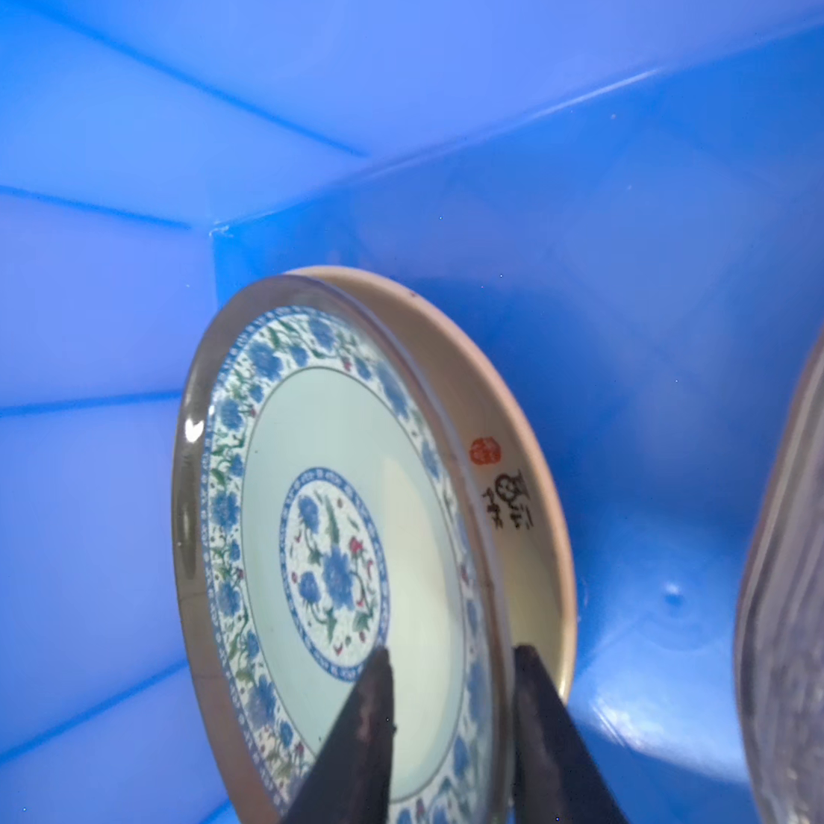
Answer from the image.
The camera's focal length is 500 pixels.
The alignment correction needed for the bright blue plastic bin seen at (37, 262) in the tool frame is 128 mm left and 51 mm up.
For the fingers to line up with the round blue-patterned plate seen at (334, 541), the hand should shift 32 mm left.
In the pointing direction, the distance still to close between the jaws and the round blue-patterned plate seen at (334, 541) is 49 mm.
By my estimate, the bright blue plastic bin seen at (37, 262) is 157 mm from the camera.
